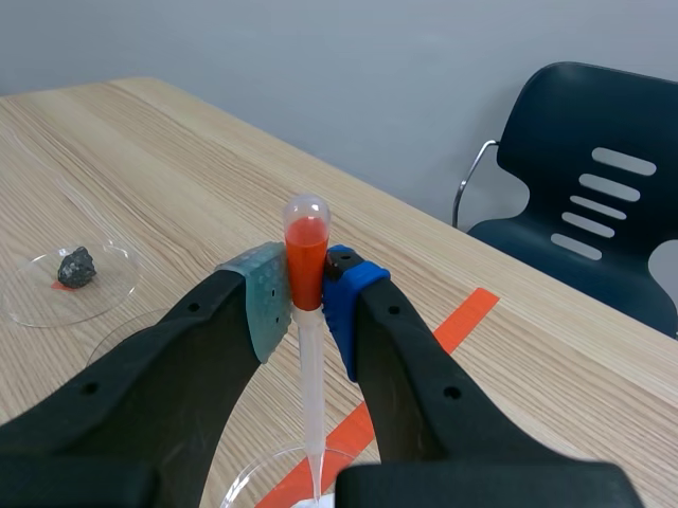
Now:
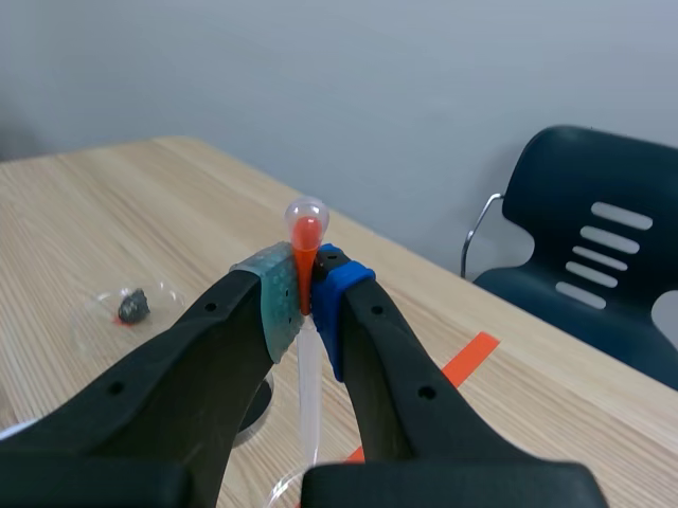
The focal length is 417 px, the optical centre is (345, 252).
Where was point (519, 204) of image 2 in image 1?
[515, 151]
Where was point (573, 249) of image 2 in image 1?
[570, 198]
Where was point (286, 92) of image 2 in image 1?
[261, 28]
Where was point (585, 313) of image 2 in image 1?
[580, 265]
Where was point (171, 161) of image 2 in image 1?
[130, 104]
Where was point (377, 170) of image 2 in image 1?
[363, 116]
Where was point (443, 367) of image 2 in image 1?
[436, 329]
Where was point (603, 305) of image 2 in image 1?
[598, 256]
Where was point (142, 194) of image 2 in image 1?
[95, 140]
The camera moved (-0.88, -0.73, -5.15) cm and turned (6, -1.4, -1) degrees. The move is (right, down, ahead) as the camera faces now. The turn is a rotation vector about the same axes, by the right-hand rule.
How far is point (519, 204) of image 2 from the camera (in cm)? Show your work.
Same point in image 1: (515, 151)
Lens distortion: small
Without the rotation = (515, 151) rotated by (-6, 1.4, 1) degrees = (525, 198)
Disparity in x = 525 − 519 = 6 px, too small to triangulate
Estimated depth ≈ 90.8 cm
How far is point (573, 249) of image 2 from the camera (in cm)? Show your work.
Same point in image 1: (570, 198)
Lens distortion: small
Without the rotation = (570, 198) rotated by (-6, 1.4, 1) degrees = (582, 246)
Disparity in x = 582 − 573 = 9 px, too small to triangulate
Estimated depth ≈ 90.5 cm
